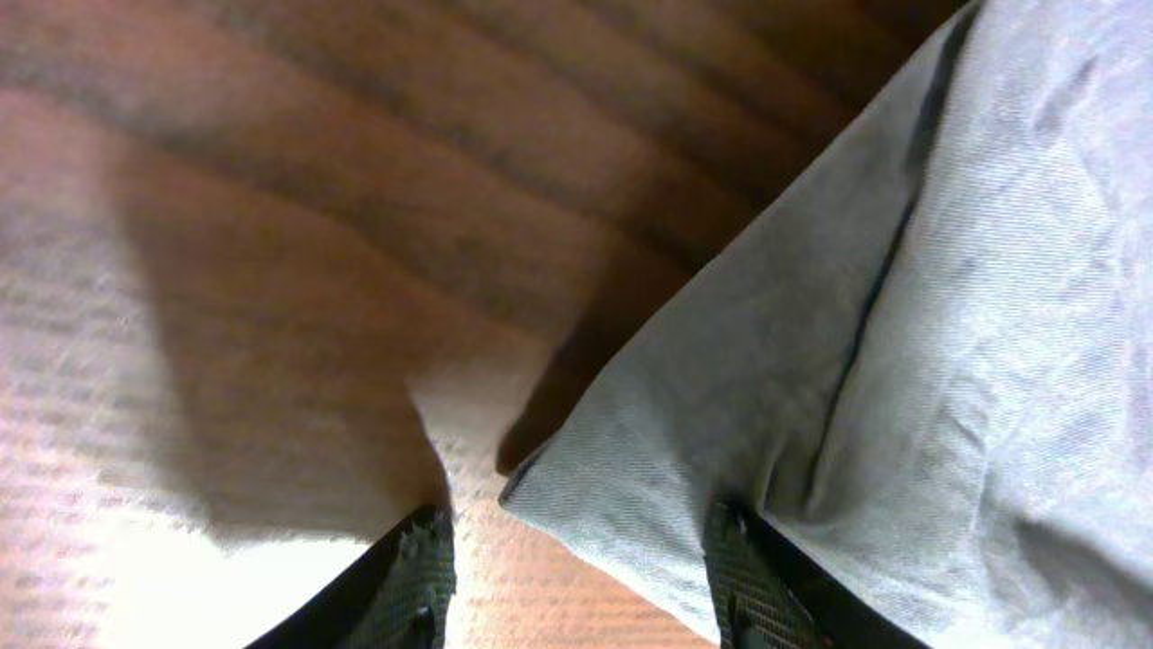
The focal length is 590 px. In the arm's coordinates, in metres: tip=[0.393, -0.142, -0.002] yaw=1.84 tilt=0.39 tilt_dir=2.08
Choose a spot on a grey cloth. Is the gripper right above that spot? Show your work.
Grey cloth: pixel (887, 379)
Spot straight below the gripper: (570, 523)
Error right in the image ≈ 0.060 m
Error up in the image ≈ 0.019 m
Image right, in the arm's axes = (cos(yaw), sin(yaw)) = (cos(1.84), sin(1.84)) = (-0.266, 0.964)
Image up, in the arm's axes = (-sin(yaw), cos(yaw)) = (-0.964, -0.266)
Move = error right · image right + error up · image up = 0.060 · (-0.266, 0.964) + 0.019 · (-0.964, -0.266) = (-0.034, 0.053) m
New position = tip + move = (0.393, -0.142) + (-0.034, 0.053) = (0.359, -0.089) m
Distance to move = √((-0.034)² + 0.053²) = 0.063 m
Lined up (within 0.02 m)? 0.063 ≥ 0.02, so no
